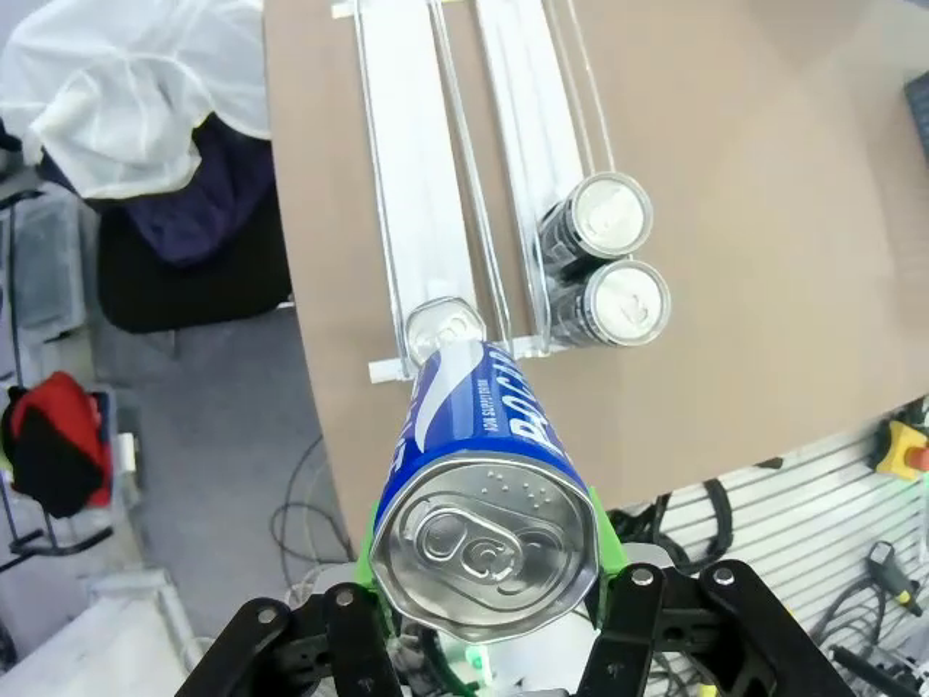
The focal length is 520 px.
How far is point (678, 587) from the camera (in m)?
0.10
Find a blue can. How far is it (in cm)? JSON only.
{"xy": [485, 543], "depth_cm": 11.6}
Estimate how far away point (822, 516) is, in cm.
64.9
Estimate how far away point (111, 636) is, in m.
1.10
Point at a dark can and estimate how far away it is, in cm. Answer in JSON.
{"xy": [601, 224], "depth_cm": 31.5}
